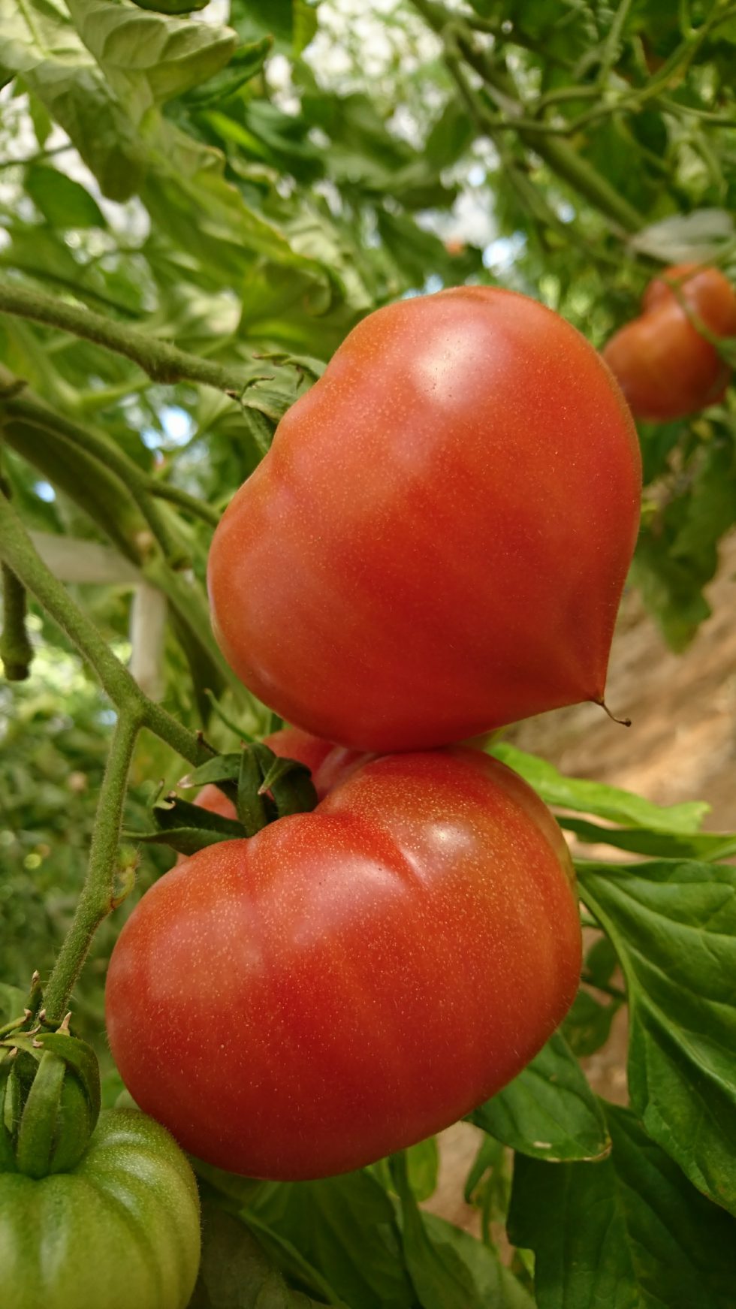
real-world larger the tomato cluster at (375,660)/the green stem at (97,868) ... the tomato cluster
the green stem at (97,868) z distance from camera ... 10.8 inches
